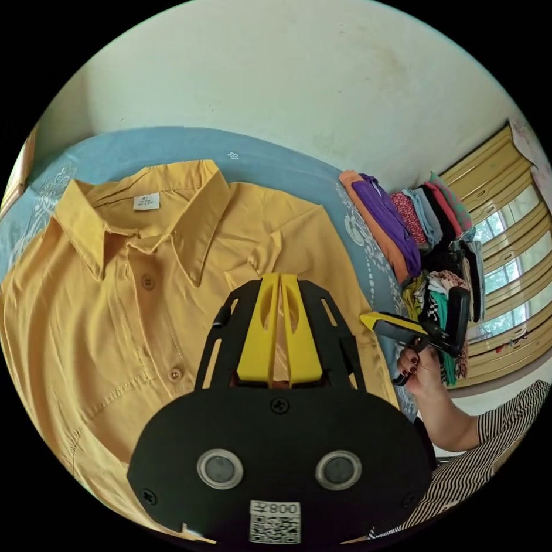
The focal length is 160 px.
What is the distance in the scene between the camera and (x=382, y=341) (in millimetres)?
346

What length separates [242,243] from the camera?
24.3cm

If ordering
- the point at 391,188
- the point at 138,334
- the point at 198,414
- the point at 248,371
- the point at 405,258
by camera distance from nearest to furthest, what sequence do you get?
the point at 198,414 → the point at 248,371 → the point at 138,334 → the point at 405,258 → the point at 391,188

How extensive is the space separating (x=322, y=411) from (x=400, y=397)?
52.8cm

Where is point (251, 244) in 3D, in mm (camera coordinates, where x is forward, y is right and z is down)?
(249, -37, -48)

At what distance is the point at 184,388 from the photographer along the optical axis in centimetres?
13.9

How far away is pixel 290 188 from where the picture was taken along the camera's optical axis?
372 millimetres

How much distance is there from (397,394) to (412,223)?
91.8cm

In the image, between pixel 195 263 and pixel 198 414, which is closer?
pixel 198 414

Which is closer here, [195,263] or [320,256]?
[195,263]

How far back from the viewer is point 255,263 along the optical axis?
24.0 centimetres

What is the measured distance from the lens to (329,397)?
0.047m

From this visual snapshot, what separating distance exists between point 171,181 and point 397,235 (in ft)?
2.111

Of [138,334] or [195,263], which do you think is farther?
[195,263]

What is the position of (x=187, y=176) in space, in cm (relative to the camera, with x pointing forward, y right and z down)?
(21.5, -14.2, -16.1)

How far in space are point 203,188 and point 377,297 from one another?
0.464m

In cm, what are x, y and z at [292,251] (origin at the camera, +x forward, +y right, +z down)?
(28.5, 2.8, -4.4)

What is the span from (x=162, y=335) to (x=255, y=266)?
0.154m

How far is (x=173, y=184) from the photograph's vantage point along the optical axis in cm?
20.5

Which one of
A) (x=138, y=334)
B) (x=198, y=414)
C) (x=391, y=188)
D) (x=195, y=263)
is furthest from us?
(x=391, y=188)

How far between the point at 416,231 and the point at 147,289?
1.169 metres

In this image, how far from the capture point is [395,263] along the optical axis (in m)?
0.485

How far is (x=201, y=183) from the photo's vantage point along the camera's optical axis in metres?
0.230
